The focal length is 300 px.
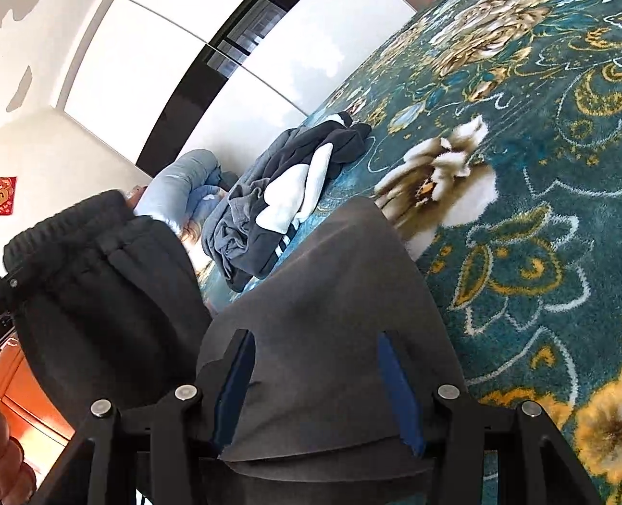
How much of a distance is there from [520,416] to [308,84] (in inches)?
73.74

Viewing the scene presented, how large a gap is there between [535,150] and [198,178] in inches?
54.92

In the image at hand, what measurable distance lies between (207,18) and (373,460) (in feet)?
6.820

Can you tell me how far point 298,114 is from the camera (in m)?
1.707

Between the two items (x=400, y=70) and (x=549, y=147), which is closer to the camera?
(x=549, y=147)

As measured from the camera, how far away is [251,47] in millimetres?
1470

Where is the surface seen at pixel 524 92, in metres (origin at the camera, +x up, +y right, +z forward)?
(0.133, 0.174, 0.170)

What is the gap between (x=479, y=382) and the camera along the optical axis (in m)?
0.104

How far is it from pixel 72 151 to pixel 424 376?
2408 millimetres

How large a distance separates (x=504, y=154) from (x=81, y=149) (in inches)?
95.29

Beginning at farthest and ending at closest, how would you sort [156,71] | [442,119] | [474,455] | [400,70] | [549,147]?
[156,71] > [400,70] > [442,119] > [549,147] > [474,455]

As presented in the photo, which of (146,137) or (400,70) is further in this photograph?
(146,137)

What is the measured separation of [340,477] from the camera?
101 mm

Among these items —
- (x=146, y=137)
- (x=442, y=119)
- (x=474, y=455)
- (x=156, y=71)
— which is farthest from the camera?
(x=146, y=137)

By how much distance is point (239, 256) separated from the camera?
52.0 centimetres

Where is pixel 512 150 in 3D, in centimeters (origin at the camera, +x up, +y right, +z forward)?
(7.1, 13.6, 15.9)

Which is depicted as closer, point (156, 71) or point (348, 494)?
point (348, 494)

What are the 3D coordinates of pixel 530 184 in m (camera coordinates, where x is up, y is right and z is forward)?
(0.040, 0.126, 0.133)

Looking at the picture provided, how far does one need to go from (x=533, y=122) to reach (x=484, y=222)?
9.2 centimetres

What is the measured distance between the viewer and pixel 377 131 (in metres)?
0.429

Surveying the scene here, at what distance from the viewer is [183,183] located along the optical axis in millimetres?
1171

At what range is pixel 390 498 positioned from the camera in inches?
3.63

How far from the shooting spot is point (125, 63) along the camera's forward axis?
4.697 ft
